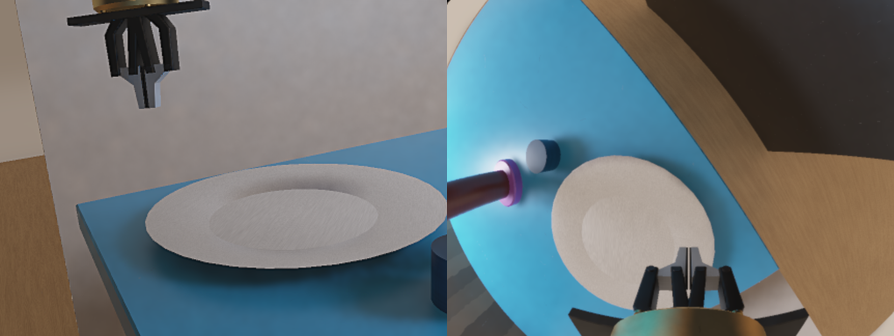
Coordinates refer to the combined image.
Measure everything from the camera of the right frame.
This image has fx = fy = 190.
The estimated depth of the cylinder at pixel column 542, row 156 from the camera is 22.4 cm.
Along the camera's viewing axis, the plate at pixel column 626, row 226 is 24.9 cm out.
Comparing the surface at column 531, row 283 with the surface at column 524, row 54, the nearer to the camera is the surface at column 524, row 54.
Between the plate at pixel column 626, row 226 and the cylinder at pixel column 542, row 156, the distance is 15.6 cm.
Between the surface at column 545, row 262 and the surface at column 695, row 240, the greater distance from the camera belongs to the surface at column 545, row 262.
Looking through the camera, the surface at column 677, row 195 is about 22.7 cm away.
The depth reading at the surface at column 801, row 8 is 21.2 cm.
